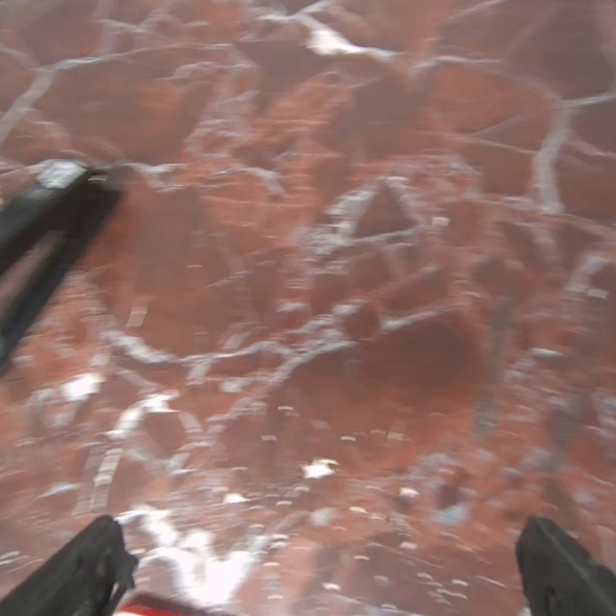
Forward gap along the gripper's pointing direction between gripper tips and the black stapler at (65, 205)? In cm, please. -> Along the tool axis, the black stapler at (65, 205) sits beyond the tool tip by 19.8 cm.
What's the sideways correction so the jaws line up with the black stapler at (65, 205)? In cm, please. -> The sideways correction needed to align the end effector with the black stapler at (65, 205) is 15.7 cm to the left.
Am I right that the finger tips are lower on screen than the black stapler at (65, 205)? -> Yes.
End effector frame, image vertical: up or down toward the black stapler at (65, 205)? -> In the camera picture, the vertical way to aim at the black stapler at (65, 205) is up.
